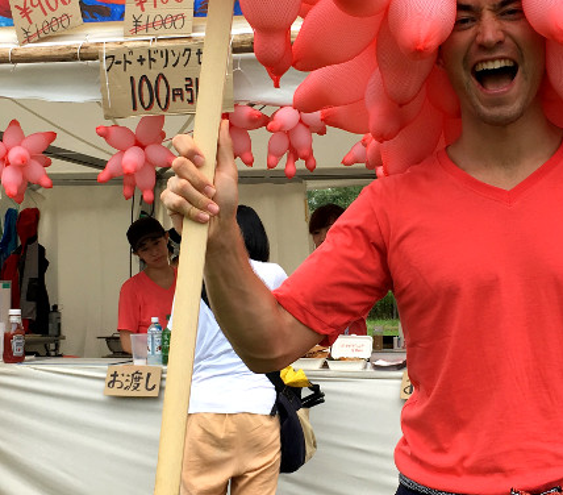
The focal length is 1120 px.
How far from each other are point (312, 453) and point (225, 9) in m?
3.65

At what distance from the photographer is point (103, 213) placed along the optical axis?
32.8ft

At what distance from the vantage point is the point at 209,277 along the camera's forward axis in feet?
6.03

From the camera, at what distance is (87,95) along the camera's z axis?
517cm

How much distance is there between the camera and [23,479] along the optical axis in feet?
19.4

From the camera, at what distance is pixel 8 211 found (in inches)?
354

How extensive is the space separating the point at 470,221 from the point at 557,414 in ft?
1.09

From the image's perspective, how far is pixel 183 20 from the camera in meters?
4.90

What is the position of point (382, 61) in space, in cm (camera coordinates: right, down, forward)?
(18, -33, 194)

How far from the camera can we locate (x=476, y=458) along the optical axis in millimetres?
1785

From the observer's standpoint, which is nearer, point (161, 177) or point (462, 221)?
point (462, 221)

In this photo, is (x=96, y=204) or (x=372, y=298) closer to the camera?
(x=372, y=298)

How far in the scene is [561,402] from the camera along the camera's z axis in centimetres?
176

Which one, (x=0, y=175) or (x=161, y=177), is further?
(x=161, y=177)

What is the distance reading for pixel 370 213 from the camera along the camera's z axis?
1.96 metres

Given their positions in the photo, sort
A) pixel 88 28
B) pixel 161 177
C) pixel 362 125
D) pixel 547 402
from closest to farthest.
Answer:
pixel 547 402, pixel 362 125, pixel 88 28, pixel 161 177

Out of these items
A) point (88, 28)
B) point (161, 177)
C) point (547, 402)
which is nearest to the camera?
point (547, 402)

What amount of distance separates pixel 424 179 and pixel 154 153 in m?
3.64

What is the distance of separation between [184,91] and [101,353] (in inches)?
199

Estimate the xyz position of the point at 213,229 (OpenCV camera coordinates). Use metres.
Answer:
(-0.11, -0.03, 1.79)

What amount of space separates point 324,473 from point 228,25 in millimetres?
3975

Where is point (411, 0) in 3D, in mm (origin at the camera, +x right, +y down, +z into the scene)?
(208, -395, 1770)

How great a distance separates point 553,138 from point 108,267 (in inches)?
325
